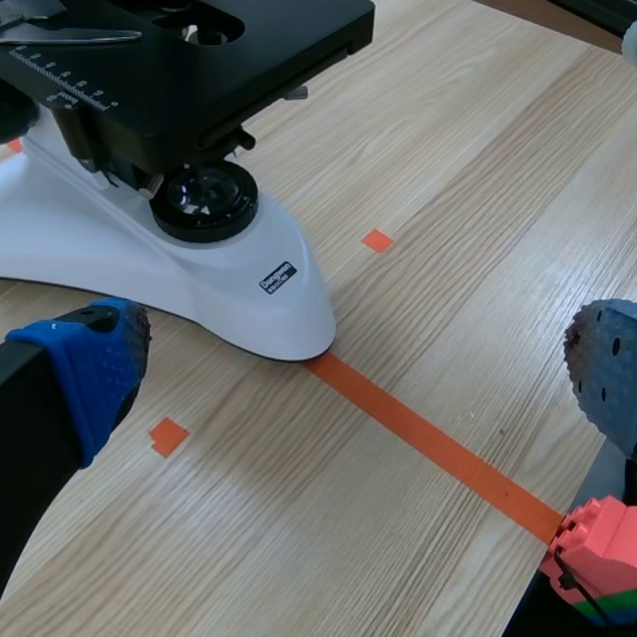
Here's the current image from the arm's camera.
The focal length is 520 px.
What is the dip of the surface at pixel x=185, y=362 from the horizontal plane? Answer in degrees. around 0 degrees
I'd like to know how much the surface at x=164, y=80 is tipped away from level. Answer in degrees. around 2 degrees
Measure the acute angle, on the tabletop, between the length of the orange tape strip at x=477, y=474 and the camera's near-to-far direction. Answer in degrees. around 53 degrees
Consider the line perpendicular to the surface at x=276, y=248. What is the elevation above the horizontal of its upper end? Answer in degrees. around 62 degrees
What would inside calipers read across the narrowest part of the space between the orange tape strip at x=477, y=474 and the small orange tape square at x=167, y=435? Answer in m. around 0.089 m
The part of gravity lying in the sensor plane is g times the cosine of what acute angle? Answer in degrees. around 54 degrees
